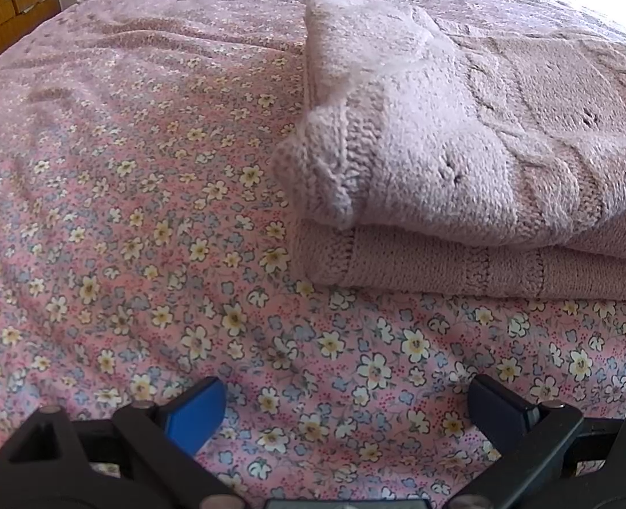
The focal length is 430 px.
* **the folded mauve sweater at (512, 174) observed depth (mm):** 114
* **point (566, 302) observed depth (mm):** 148
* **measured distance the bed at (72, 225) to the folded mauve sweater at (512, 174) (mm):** 189
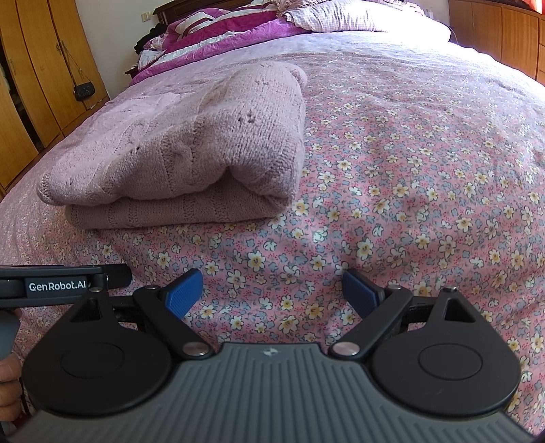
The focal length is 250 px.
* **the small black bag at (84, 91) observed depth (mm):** 1784
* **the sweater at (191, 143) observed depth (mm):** 138
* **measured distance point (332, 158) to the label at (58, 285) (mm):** 214
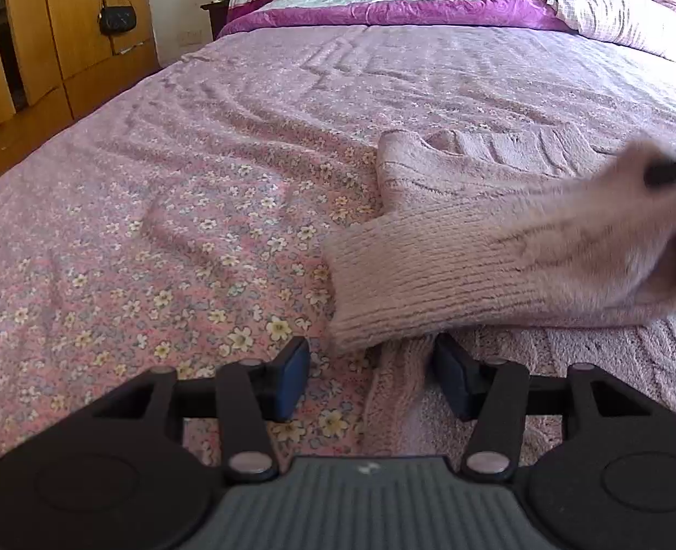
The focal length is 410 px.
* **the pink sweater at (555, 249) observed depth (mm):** 151
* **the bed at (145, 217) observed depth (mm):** 267
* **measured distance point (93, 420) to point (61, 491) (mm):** 22
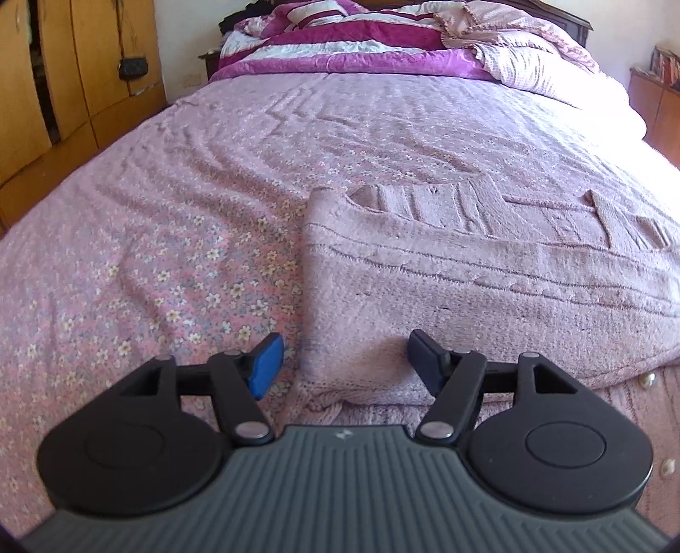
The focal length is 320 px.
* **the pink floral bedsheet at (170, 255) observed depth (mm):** 230
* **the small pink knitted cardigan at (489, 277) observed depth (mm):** 190
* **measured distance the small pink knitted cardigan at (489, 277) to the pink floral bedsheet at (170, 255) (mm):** 240
